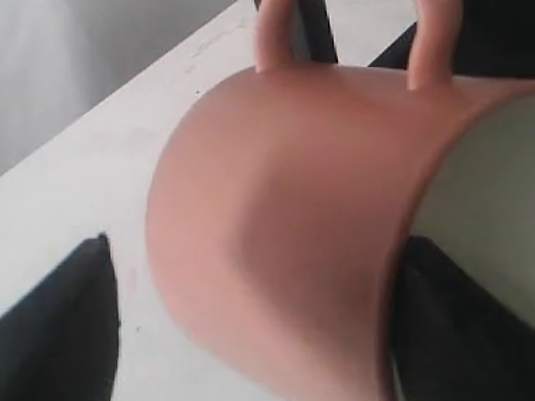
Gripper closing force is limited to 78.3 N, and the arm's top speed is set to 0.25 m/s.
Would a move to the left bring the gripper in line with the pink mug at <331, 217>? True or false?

False.

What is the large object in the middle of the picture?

A pink mug

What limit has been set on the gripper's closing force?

The gripper's closing force is limited to 78.3 N.

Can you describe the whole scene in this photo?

A pink mug with a pale interior lies on its side on a white surface, with its handle at the top of the picture. Blurry dark gripper fingers reach in from the lower edge, one on the left and one on the right, in front of the mug's opening. A grey area fills the upper left corner, and there are dark shapes behind the handle.

